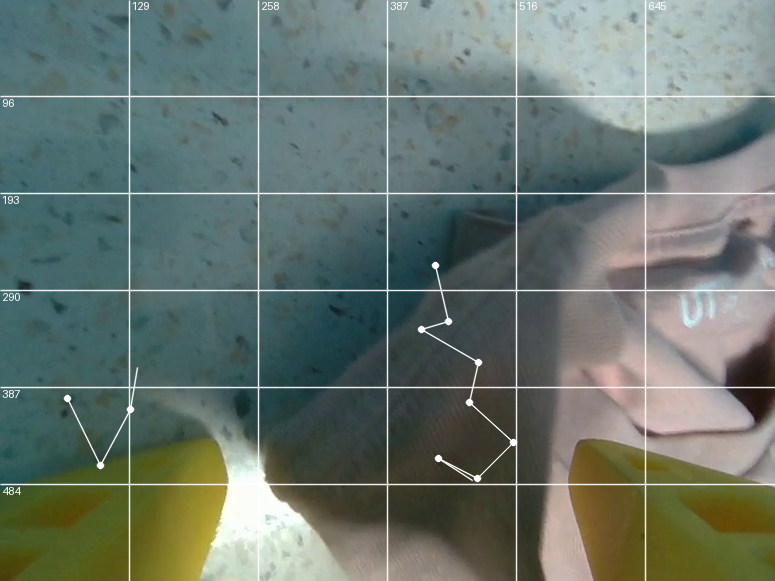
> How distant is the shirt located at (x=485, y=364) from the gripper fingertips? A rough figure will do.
Something like 3 cm.
